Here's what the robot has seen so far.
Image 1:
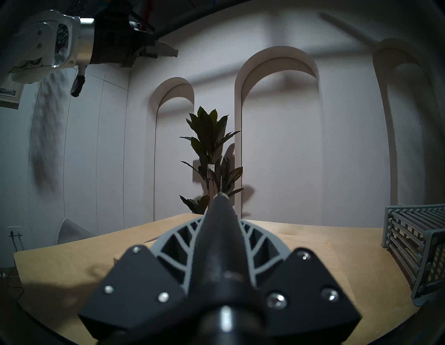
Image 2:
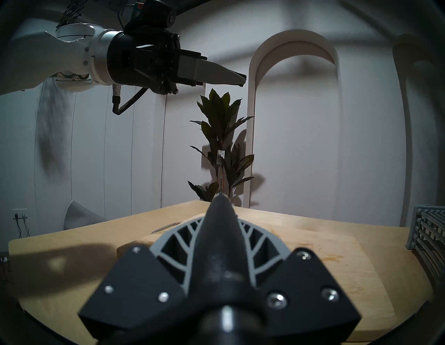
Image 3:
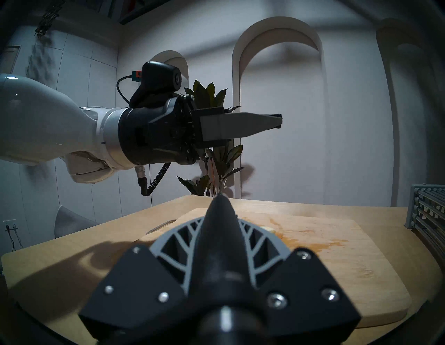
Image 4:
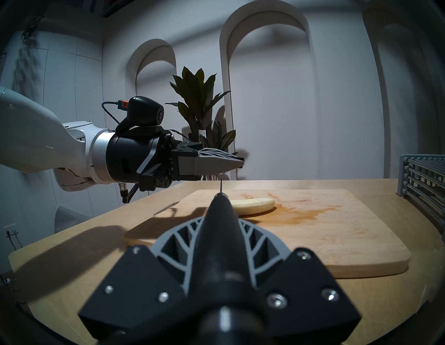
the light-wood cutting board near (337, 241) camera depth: 0.17 m
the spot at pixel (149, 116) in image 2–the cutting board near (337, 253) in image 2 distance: 2.45 m
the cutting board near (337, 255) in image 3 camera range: 0.20 m
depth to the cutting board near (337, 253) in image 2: 0.24 m
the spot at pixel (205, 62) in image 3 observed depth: 1.62 m
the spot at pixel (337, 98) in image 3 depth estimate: 1.18 m
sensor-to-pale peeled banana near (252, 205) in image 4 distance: 0.26 m
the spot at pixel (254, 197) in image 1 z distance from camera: 1.74 m
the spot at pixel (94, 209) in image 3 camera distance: 1.95 m
